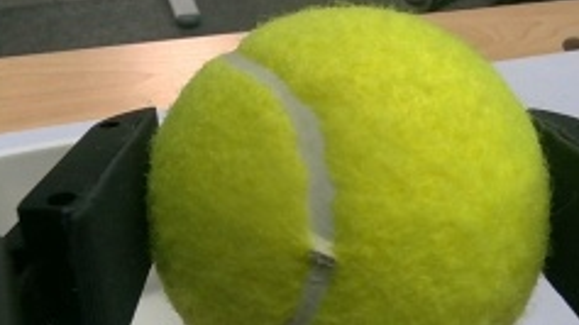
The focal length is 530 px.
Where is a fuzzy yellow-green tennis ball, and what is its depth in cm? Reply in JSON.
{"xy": [350, 184], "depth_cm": 7.3}
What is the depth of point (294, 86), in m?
0.08
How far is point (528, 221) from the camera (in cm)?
8.1
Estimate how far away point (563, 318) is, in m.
0.28
